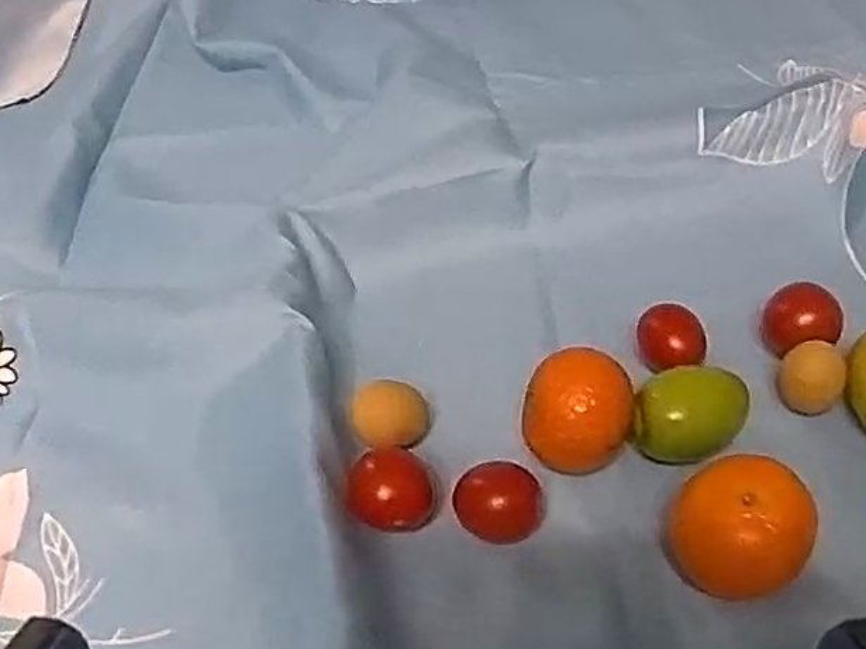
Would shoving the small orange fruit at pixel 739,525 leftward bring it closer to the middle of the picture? yes
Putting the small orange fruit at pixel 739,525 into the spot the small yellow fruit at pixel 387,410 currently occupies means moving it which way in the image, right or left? left
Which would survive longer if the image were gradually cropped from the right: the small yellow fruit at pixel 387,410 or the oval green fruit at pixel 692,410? the small yellow fruit
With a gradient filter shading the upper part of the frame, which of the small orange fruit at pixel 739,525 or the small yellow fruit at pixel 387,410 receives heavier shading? the small yellow fruit
